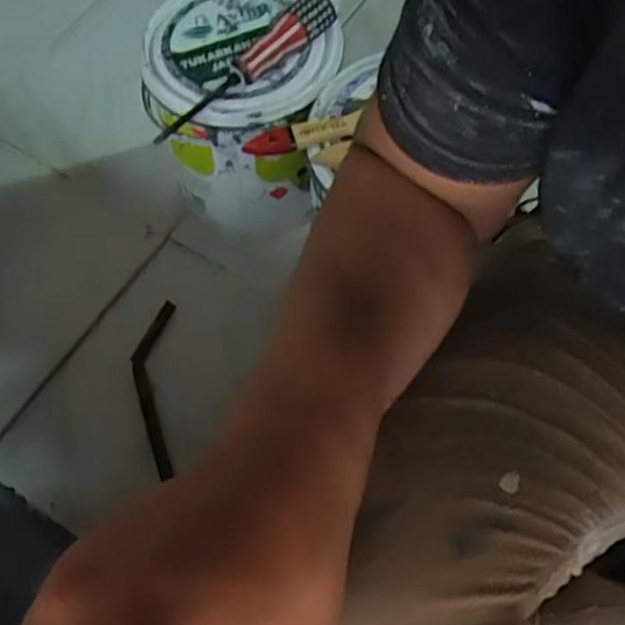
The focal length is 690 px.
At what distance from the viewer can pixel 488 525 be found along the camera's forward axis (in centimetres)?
30.1

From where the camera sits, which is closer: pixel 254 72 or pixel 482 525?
pixel 482 525

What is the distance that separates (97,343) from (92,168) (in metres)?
0.233

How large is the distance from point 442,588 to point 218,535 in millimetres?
117

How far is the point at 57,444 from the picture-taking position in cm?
65.0

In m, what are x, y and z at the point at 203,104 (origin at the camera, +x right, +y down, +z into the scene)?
(-0.092, -0.176, 0.587)

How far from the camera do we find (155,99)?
2.027 ft

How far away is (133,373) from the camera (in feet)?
2.244

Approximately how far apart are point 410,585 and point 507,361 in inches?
6.06

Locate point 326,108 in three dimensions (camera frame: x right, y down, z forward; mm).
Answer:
(11, -169, 579)

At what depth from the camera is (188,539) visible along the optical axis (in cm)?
19.9

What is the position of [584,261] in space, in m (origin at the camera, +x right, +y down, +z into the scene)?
(0.145, -0.027, 0.376)

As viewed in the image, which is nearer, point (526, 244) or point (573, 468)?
point (573, 468)

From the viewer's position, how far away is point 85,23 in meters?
0.956

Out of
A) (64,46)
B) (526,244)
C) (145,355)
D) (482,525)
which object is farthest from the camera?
(64,46)

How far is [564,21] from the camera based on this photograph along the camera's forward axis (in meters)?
0.239

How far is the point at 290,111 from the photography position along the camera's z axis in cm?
59.9

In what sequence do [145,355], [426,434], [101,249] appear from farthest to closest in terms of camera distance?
[101,249], [145,355], [426,434]

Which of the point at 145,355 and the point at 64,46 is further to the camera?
the point at 64,46

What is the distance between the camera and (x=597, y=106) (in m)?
0.262

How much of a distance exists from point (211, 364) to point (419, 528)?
1.422 feet

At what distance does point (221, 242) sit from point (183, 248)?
0.046 m

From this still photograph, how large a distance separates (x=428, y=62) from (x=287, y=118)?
0.303m
